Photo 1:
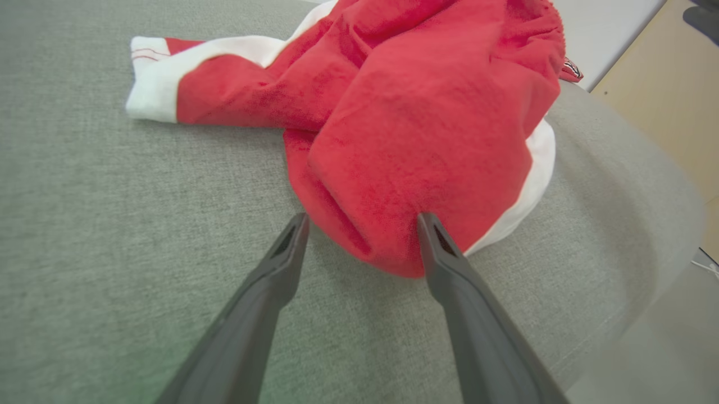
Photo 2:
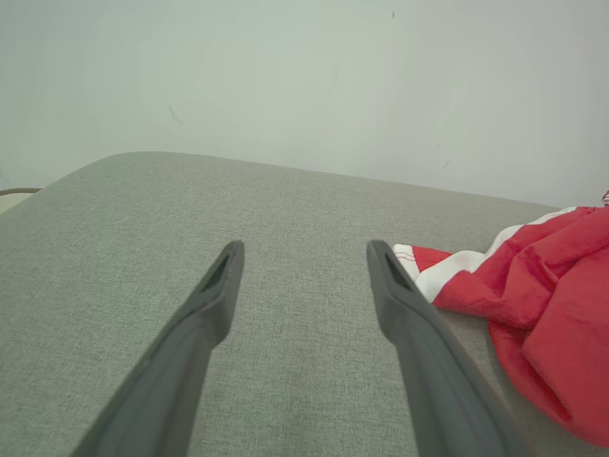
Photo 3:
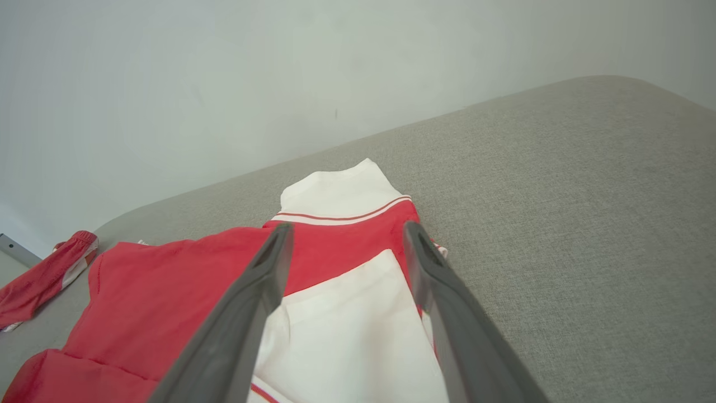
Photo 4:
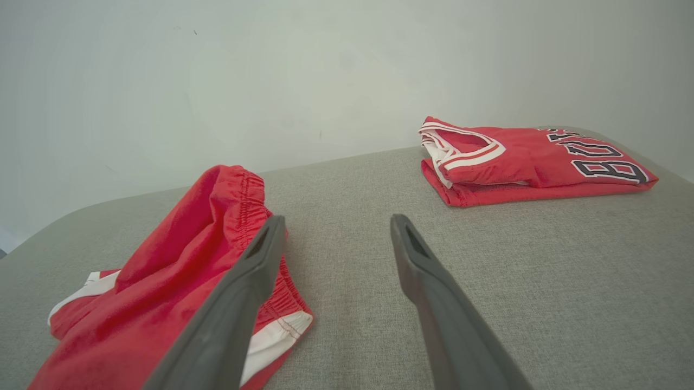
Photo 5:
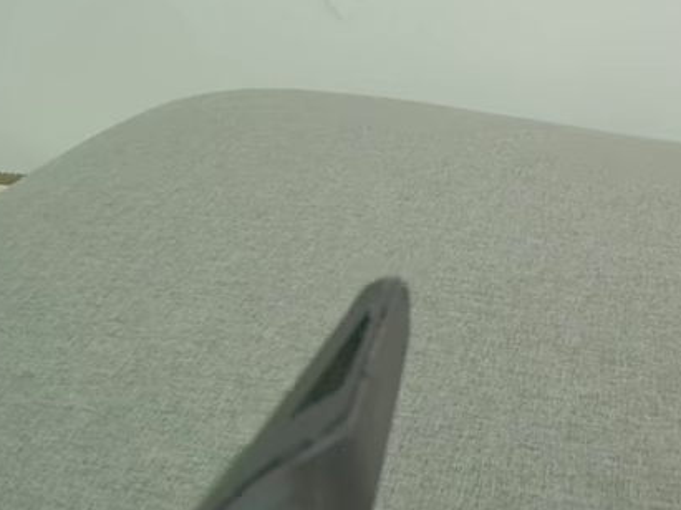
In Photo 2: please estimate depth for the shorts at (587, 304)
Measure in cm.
20.1 cm
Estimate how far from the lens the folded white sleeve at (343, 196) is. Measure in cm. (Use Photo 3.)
30.0 cm
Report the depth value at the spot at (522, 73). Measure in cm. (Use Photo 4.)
48.1 cm
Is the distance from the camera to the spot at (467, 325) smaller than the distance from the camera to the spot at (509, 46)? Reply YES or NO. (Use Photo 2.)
YES
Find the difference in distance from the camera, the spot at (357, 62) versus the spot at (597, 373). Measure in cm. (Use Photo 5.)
40.8 cm
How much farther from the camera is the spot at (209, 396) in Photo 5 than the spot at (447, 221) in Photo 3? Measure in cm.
4.3 cm
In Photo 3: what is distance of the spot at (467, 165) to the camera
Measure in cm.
28.1 cm
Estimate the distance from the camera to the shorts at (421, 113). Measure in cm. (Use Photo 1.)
10.8 cm
